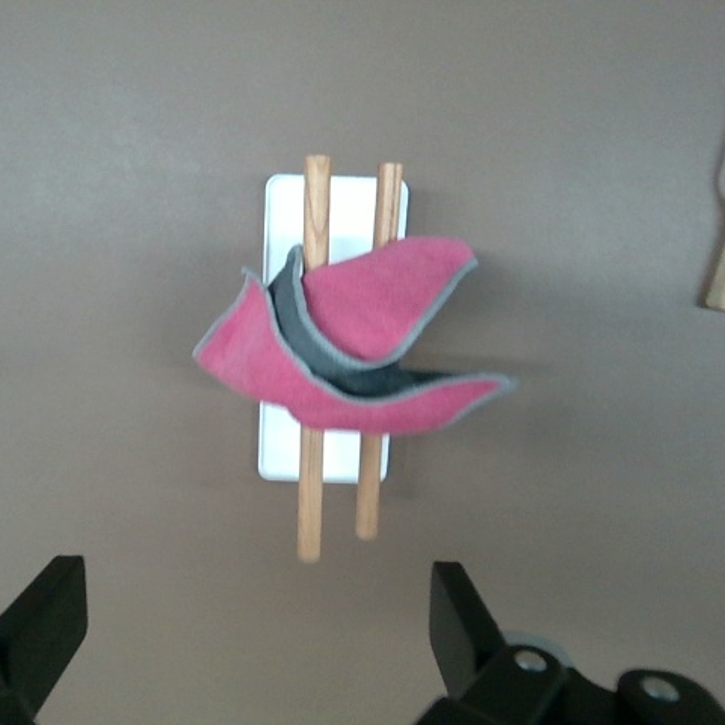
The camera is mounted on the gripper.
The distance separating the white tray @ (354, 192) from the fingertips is 0.340 meters.
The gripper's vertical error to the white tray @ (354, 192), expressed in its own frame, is 0.170 meters up.
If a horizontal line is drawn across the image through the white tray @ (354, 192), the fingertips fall below it.
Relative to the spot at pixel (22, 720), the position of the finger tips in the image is higher.
